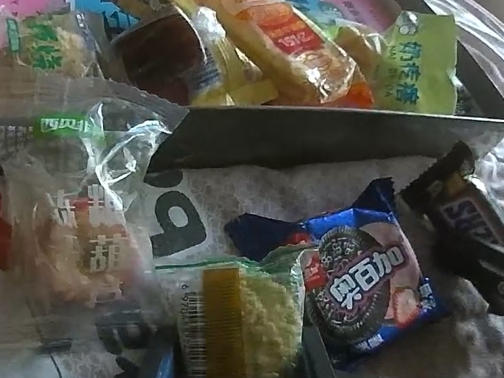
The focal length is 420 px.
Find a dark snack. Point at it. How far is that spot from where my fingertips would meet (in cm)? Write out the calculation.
Where the fingertips would meet: at (241, 340), depth ≈ 13.1 cm
Dark snack: at (368, 291), depth ≈ 13.9 cm
Forward = object depth − fingertip depth = 13.9 − 13.1 = 0.8 cm
Right of the fingertips ≈ 4.4 cm
Down from the fingertips ≈ -1.4 cm
Total distance = √(forward² + right² + down²) = √(0.8² + 4.4² + (-1.4)²) = 4.7 cm
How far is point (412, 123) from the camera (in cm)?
17.0
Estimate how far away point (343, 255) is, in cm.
14.2
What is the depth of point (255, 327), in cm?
10.8
